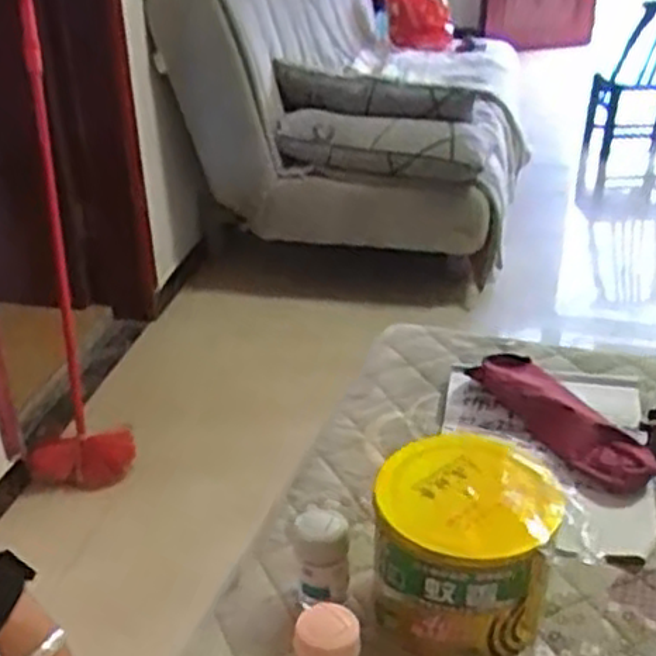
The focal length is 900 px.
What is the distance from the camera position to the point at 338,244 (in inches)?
116.26

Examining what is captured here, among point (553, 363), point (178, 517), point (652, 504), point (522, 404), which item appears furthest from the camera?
point (178, 517)

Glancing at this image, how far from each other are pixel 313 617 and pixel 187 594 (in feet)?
5.942

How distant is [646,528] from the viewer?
822mm

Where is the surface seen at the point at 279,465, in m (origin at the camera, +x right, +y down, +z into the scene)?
(-0.141, 0.399, 2.589)

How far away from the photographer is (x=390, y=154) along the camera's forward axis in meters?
2.778

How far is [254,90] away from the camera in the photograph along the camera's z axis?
9.494 feet

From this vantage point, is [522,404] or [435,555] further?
[522,404]

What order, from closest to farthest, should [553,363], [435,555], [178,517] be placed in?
[435,555] < [553,363] < [178,517]

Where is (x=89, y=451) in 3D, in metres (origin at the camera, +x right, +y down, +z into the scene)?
(-0.571, 0.296, 2.135)

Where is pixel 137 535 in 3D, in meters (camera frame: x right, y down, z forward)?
(-0.522, 0.568, 2.415)

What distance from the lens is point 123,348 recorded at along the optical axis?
2.778 meters

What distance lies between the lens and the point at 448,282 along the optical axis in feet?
9.707

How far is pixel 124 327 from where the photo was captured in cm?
285.6

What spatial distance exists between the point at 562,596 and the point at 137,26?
238.2 centimetres

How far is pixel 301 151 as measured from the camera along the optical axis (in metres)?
2.885

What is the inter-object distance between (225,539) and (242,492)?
0.162m

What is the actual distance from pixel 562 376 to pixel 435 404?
15.7 cm

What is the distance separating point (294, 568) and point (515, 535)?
0.232 metres

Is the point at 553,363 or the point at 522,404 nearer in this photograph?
the point at 522,404

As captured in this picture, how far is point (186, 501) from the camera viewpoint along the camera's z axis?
249.9 centimetres

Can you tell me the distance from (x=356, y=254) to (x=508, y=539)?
2.343 m
